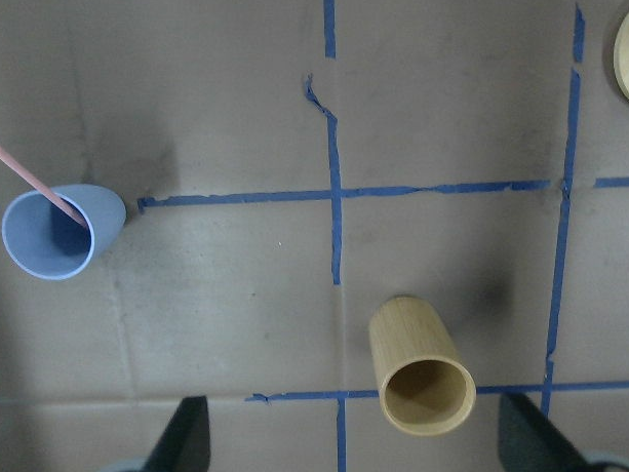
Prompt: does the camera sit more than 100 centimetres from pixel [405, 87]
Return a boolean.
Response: False

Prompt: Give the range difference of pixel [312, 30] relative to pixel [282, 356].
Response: -9.4 centimetres

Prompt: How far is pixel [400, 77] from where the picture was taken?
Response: 45.9 centimetres

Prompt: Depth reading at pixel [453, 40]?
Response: 44.9 centimetres

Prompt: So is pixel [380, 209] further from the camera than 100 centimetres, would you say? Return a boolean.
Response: False

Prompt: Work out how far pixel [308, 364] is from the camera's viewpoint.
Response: 54.6 centimetres

